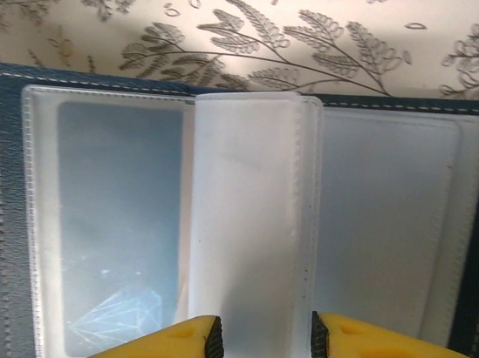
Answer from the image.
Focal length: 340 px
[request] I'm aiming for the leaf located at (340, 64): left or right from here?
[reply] Right
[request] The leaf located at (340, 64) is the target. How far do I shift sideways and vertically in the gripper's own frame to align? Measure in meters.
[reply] Right: 0.022 meters, then up: 0.065 meters
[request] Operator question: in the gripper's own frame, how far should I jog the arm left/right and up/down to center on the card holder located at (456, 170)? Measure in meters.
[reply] Right: 0.051 meters, then up: 0.040 meters
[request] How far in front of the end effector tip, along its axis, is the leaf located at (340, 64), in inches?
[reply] 1.6 inches
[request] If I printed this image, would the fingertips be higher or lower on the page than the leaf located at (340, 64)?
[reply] Lower
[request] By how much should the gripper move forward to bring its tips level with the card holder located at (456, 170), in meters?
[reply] 0.016 meters
